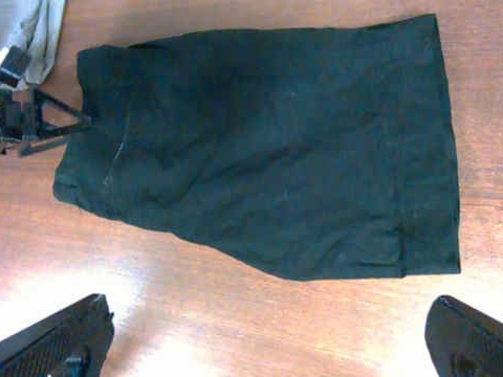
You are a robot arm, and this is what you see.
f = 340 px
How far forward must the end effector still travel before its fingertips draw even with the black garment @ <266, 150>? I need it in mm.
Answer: 345 mm
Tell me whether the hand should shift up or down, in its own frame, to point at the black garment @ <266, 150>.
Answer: down
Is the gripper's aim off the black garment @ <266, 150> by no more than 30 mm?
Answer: no
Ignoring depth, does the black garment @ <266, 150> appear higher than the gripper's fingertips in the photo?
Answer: yes
